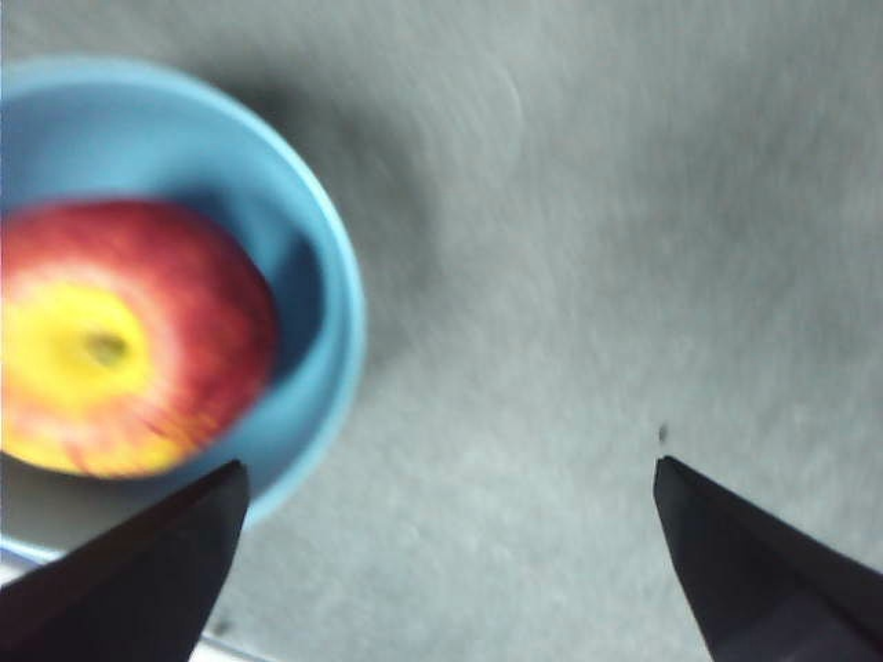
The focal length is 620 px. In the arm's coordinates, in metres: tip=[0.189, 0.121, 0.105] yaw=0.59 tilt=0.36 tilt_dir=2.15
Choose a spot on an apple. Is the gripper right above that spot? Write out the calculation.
Apple: pixel (142, 327)
Spot straight below the gripper: (451, 412)
Gap right in the picture ~ -0.068 m
Gap up in the picture ~ 0.029 m
Picture right, in the arm's axes = (cos(yaw), sin(yaw)) = (cos(0.59), sin(0.59)) = (0.831, 0.556)
Picture up, in the arm's axes = (-sin(yaw), cos(yaw)) = (-0.556, 0.831)
Move = gap right * picture right + gap up * picture up = -0.068 * (0.831, 0.556) + 0.029 * (-0.556, 0.831) = (-0.073, -0.014) m
New position = tip + move = (0.189, 0.121) + (-0.073, -0.014) = (0.116, 0.107) m
Length of the move = sqrt((-0.073)**2 + (-0.014)**2) = 0.074 m
Lined up (within 0.02 m)? 0.074 >= 0.02, so no
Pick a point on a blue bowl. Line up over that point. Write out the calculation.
Blue bowl: pixel (97, 127)
Spot straight below the gripper: (451, 412)
Gap right in the picture ~ -0.097 m
Gap up in the picture ~ 0.082 m
Picture right, in the arm's axes = (cos(yaw), sin(yaw)) = (cos(0.59), sin(0.59)) = (0.831, 0.556)
Picture up, in the arm's axes = (-sin(yaw), cos(yaw)) = (-0.556, 0.831)
Move = gap right * picture right + gap up * picture up = -0.097 * (0.831, 0.556) + 0.082 * (-0.556, 0.831) = (-0.126, 0.014) m
New position = tip + move = (0.189, 0.121) + (-0.126, 0.014) = (0.063, 0.135) m
Length of the move = sqrt((-0.126)**2 + 0.014**2) = 0.127 m
Lined up before moving (within 0.02 m)? 0.127 >= 0.02, so no
